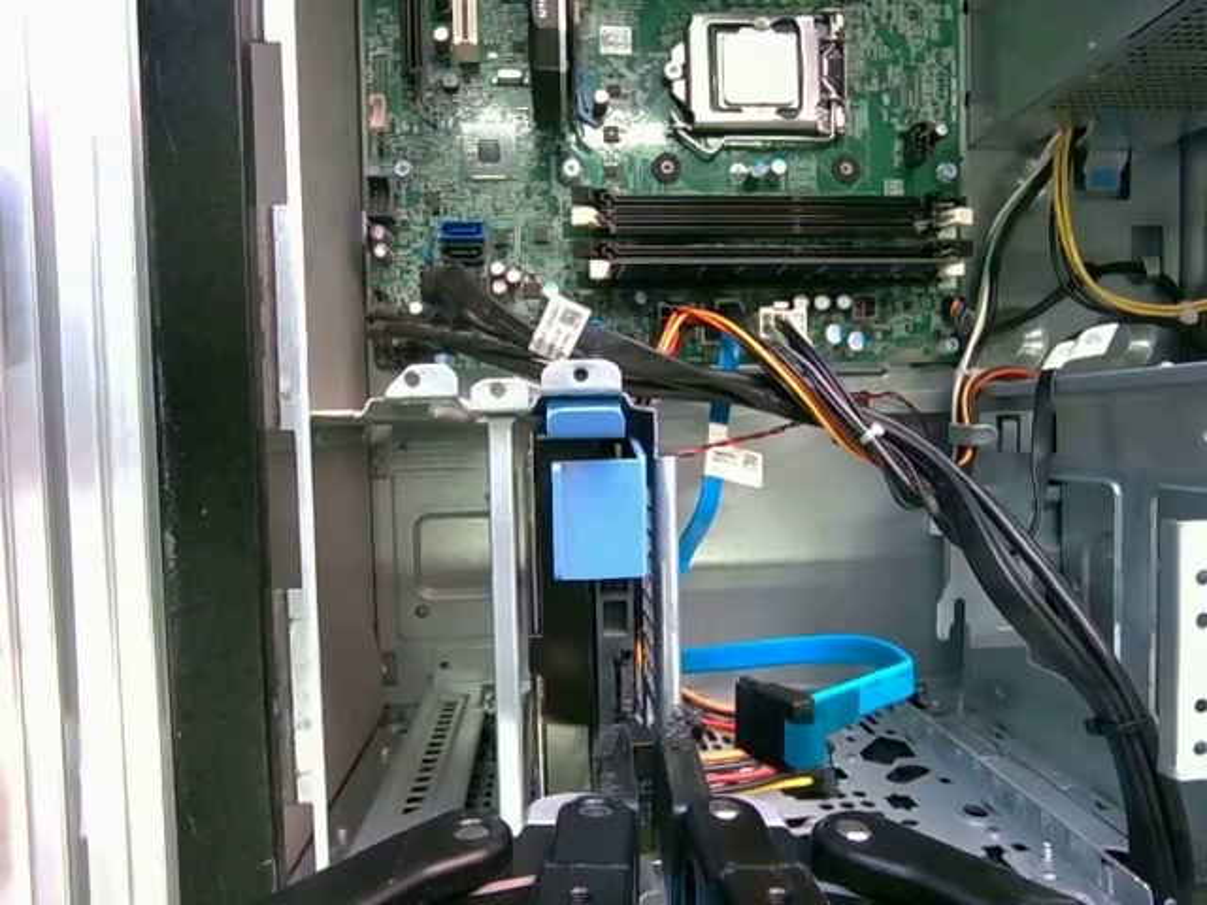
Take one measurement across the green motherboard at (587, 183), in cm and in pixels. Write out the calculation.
True span ~ 24.1 cm
Endpoints: (366, 183), (958, 183)
Apparent span = 958 - 366 = 592 px
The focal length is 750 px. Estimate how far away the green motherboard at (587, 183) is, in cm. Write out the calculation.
Distance = focal length * true span / apparent span = 750 * 24.1 / 592 = 30.5 cm
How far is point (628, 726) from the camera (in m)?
0.17
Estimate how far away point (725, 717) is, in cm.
22.2
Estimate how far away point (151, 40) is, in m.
0.14
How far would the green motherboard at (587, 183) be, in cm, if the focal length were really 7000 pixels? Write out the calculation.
Distance = focal length * true span / apparent span = 7000 * 24.1 / 592 = 285.0 cm
